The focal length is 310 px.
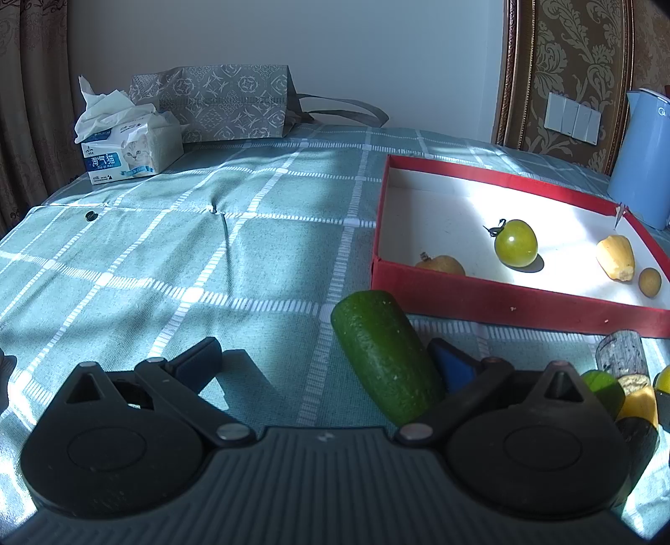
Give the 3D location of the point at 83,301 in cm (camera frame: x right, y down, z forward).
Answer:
(-17.9, 2.6, 17.8)

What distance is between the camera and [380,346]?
0.12m

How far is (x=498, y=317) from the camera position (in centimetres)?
16.1

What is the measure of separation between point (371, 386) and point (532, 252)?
0.16m

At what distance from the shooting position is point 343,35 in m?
0.56

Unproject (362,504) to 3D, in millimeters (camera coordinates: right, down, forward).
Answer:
(6, 40, 41)

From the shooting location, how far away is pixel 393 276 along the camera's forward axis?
0.16 meters

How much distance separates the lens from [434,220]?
0.26m

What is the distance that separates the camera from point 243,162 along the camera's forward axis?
0.38m

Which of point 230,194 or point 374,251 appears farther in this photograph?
point 230,194

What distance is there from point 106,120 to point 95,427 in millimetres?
445

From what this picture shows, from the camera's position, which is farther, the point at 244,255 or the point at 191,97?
the point at 191,97

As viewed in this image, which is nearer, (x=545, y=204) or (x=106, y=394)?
(x=106, y=394)

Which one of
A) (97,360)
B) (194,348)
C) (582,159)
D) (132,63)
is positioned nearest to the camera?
(194,348)

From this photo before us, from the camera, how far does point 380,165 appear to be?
0.38m

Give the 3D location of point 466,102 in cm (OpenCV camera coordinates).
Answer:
(31.8, -37.0, 58.8)

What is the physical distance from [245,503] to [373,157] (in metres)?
0.41

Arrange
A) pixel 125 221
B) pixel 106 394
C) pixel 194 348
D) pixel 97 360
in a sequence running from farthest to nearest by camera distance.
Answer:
pixel 125 221, pixel 97 360, pixel 194 348, pixel 106 394

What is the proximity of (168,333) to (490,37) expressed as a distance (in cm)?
77.0

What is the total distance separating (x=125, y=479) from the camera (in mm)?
38

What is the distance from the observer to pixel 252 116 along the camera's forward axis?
0.43 meters

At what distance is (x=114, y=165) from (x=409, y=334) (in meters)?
0.43

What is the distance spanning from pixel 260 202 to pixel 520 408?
0.27 meters
